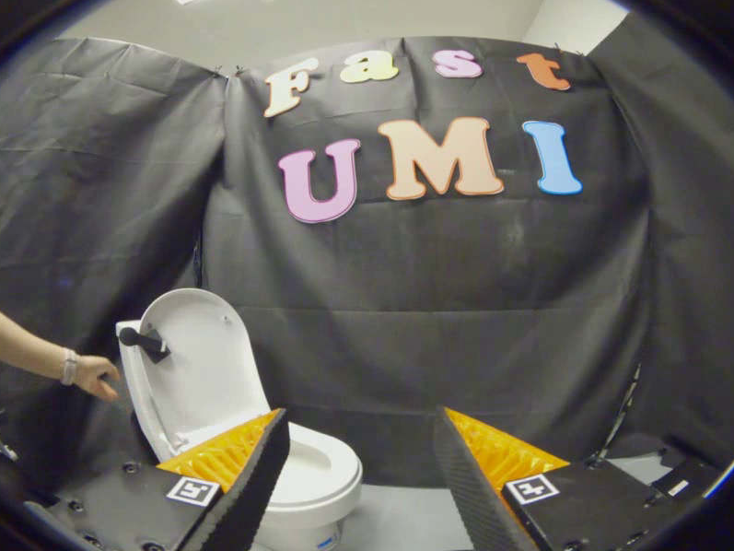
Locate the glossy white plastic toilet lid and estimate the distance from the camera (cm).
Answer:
(199, 359), 54.4 cm

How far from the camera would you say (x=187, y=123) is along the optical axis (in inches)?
34.82

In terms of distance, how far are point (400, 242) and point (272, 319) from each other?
501 mm

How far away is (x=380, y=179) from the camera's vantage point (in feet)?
2.790

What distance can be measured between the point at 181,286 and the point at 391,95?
41.18 inches

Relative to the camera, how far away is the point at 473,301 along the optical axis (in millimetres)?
787

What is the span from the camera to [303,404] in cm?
90.5

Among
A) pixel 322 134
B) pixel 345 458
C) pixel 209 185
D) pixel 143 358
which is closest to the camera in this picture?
pixel 143 358

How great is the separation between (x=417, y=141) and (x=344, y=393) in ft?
2.982

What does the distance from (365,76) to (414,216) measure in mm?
652

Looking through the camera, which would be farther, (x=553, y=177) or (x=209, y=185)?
(x=209, y=185)

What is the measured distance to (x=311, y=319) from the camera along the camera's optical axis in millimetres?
918

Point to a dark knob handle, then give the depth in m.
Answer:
(143, 342), 0.415 m

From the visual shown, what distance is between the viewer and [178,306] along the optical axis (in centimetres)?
51.7

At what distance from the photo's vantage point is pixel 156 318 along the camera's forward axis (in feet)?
1.528

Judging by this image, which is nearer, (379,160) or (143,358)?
(143,358)

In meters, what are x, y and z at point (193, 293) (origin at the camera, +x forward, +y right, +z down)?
(0.551, -0.358, 0.036)

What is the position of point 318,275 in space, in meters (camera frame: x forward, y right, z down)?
(0.922, -0.150, 0.000)

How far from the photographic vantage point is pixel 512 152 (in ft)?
2.424
